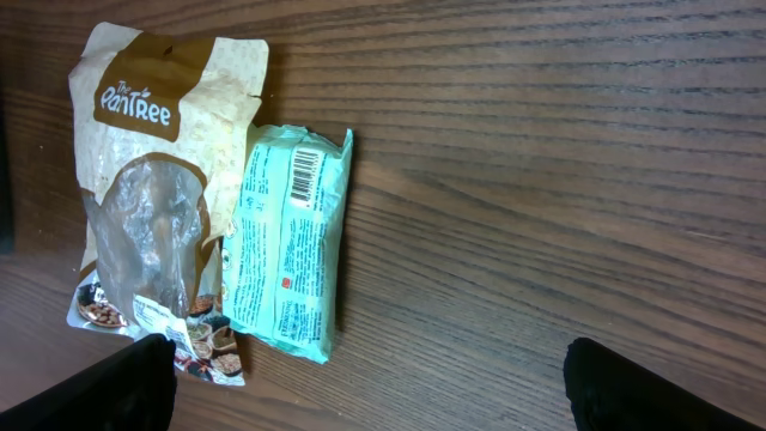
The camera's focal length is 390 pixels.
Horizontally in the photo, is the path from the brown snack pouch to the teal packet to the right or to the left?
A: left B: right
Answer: B
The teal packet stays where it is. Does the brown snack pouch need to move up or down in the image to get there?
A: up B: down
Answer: B
